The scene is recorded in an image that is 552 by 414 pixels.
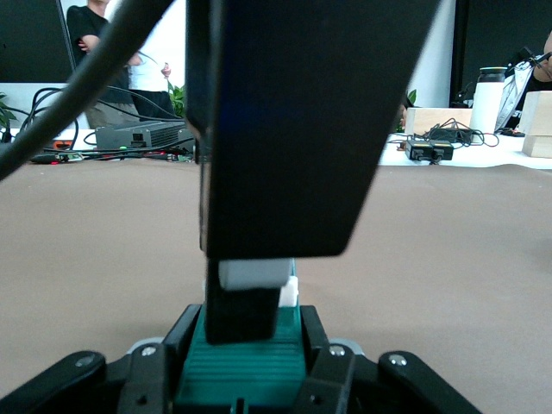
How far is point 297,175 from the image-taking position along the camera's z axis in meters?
0.079

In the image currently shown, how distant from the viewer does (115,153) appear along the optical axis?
63.7cm

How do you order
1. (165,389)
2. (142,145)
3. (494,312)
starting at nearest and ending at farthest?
(165,389)
(494,312)
(142,145)

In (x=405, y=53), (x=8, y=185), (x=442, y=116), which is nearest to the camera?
(x=405, y=53)

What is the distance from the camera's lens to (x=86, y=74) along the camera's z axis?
0.246ft

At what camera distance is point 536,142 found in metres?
0.777

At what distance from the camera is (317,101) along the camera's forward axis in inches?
2.74

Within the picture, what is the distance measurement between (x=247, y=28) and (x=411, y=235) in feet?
0.927

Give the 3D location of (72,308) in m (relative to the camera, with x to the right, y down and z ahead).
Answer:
(-0.123, 0.058, 0.198)

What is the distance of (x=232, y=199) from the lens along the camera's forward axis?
0.080 metres

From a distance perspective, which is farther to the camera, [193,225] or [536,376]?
[193,225]

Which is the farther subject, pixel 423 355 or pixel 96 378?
pixel 423 355

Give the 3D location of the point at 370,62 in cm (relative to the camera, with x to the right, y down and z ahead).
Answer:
(1.8, -3.0, 6.6)

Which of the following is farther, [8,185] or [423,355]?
[8,185]

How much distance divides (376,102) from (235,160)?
0.108 ft

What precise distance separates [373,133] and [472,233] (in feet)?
0.944

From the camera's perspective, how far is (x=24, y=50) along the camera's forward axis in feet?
2.298

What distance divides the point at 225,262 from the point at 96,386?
2.30 inches

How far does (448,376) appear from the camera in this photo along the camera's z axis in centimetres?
15.1

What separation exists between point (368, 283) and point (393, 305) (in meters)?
0.027

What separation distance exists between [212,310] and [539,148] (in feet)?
3.075

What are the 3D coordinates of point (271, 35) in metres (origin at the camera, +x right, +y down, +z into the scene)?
(-0.001, -0.032, 0.061)

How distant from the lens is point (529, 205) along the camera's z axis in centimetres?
39.2
